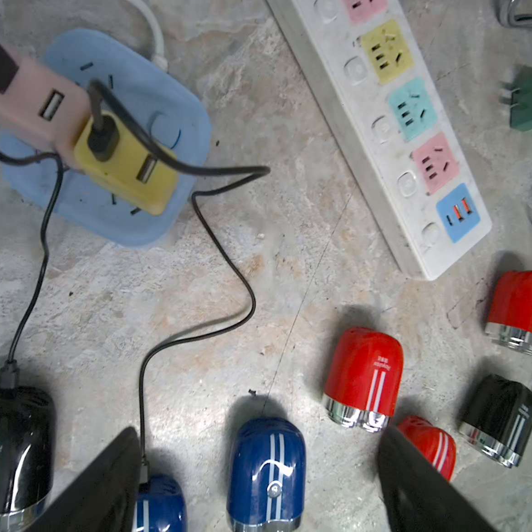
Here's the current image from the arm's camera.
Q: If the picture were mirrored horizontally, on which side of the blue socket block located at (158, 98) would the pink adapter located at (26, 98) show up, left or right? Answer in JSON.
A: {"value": "right"}
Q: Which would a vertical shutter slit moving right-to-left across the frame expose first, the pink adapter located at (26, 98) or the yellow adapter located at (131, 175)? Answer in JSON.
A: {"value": "the yellow adapter"}
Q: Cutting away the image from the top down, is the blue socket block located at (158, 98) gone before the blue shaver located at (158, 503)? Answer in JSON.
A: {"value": "yes"}
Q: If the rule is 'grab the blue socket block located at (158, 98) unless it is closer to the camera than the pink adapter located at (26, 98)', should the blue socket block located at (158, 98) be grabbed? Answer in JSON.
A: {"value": "yes"}
